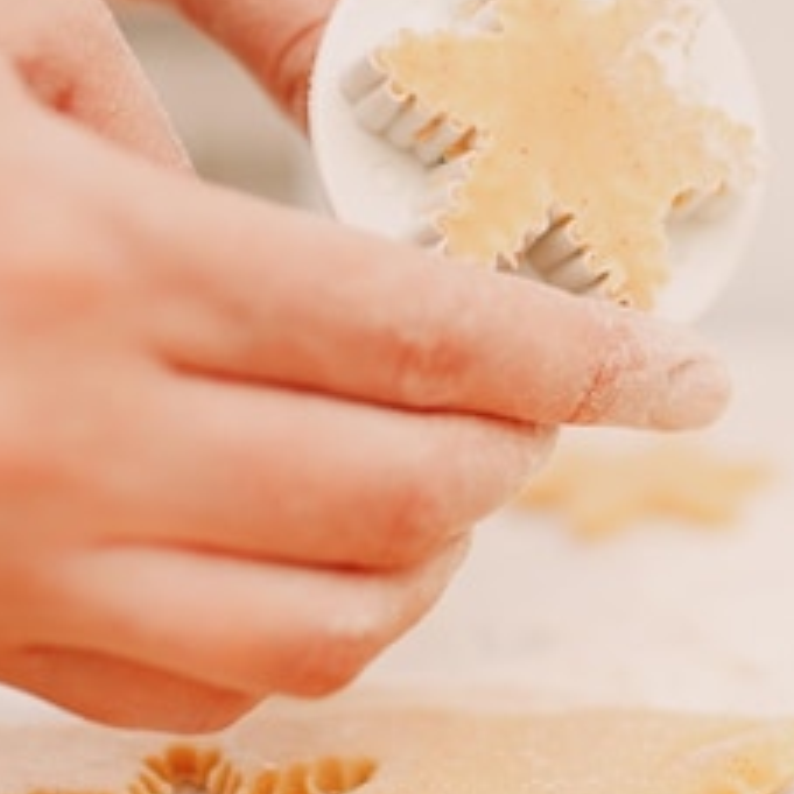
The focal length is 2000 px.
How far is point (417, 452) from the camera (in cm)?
23.5
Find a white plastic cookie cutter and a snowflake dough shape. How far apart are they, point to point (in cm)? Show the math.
White plastic cookie cutter: pixel (421, 141), depth: about 27.2 cm
Snowflake dough shape: pixel (568, 113), depth: about 27.2 cm
Difference in the image plane: about 2.0 cm
Depth difference = 27.2 - 27.2 = 0.0 cm
Straight-line distance = sqrt(difference in the image plane^2 + depth difference^2) = sqrt(2.0^2 + 0.0^2) = 2.0 cm
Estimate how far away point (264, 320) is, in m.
0.22
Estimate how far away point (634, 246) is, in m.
0.28
